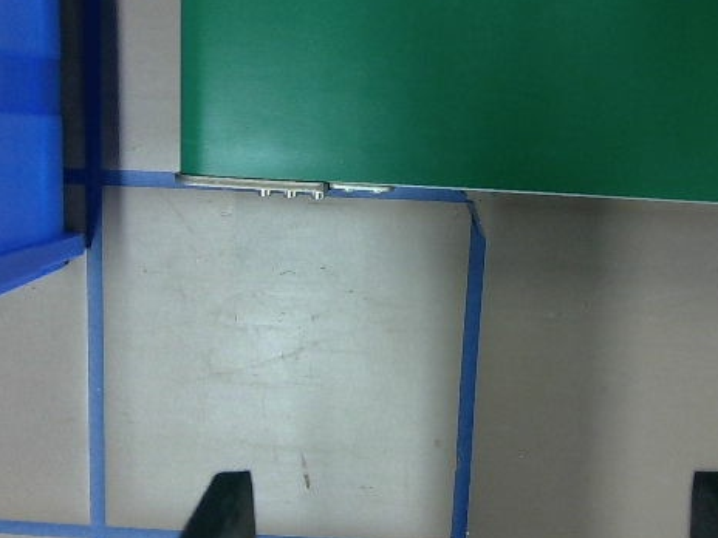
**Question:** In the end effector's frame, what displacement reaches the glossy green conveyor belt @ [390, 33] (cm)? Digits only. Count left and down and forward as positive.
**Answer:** [3.1, -13.3, 22.3]

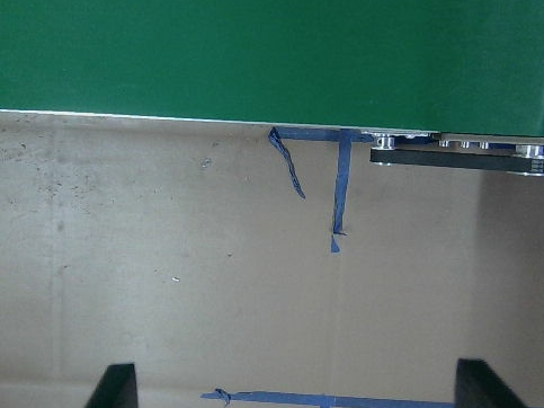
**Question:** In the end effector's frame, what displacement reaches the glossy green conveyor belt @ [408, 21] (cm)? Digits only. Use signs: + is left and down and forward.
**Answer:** [-9.5, -14.8, 22.4]

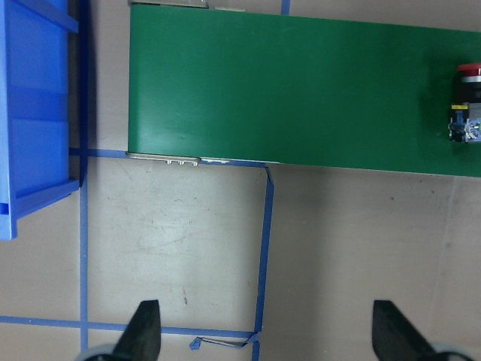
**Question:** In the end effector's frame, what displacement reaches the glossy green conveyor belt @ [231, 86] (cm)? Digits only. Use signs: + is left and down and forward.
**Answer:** [2.6, -13.4, 22.4]

